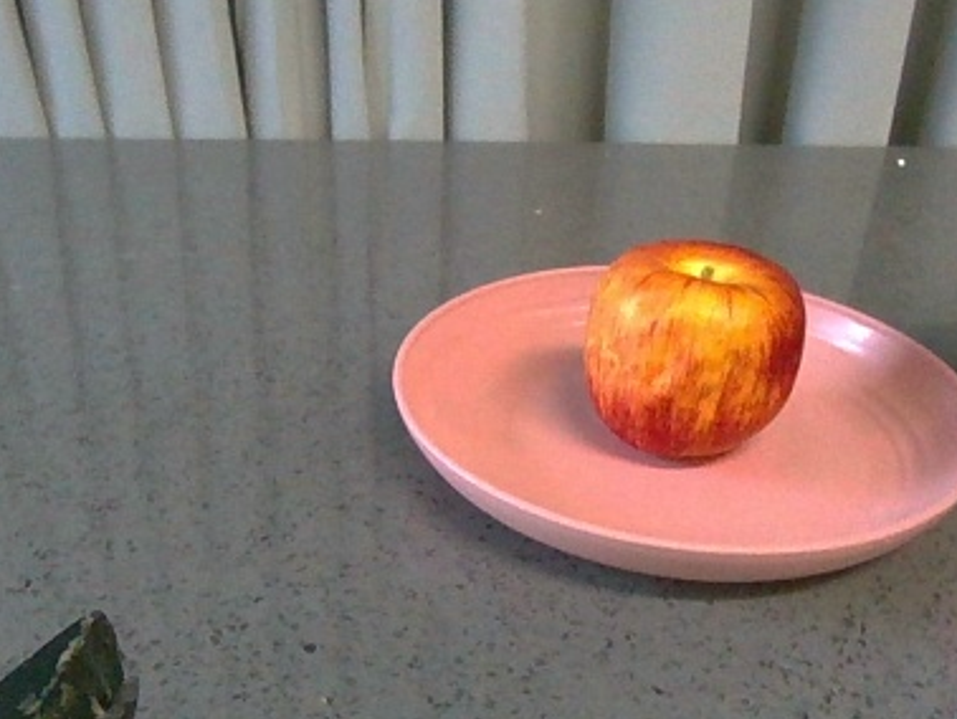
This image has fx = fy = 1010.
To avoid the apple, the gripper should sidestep left.
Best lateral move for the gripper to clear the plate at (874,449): left.
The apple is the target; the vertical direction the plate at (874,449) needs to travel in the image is up.
